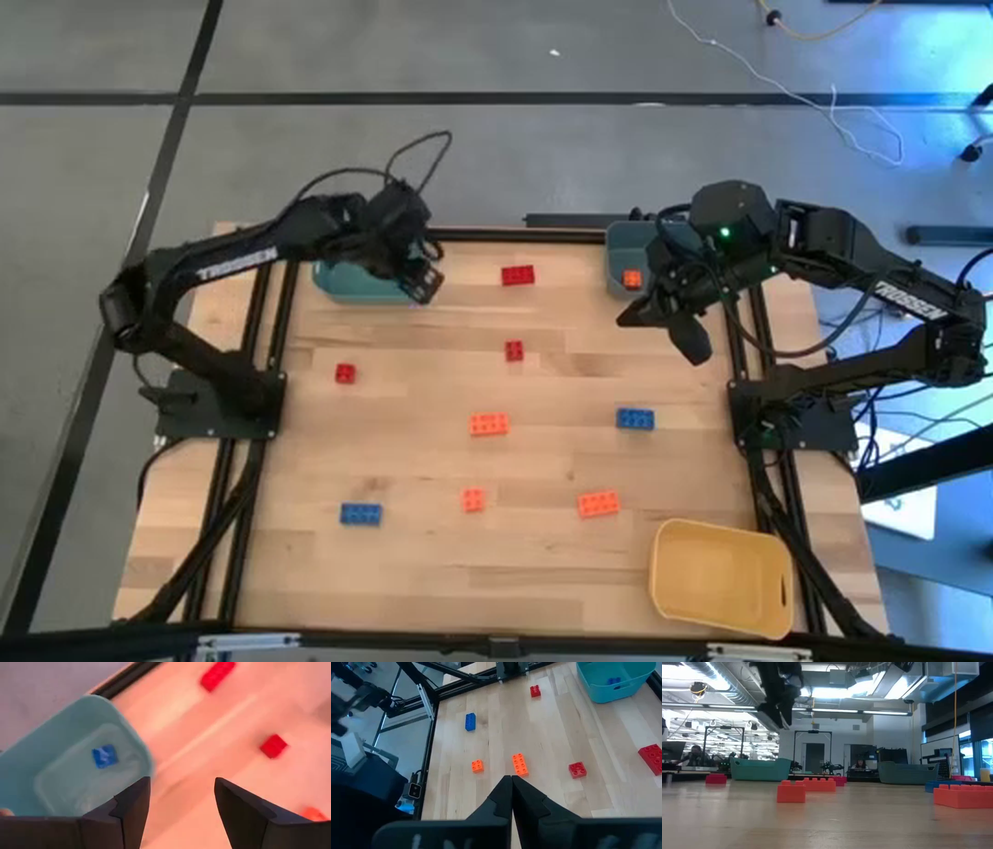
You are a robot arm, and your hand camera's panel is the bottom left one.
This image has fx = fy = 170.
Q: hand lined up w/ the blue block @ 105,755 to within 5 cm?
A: nope
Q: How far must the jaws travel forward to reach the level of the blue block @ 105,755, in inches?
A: 6.2 in
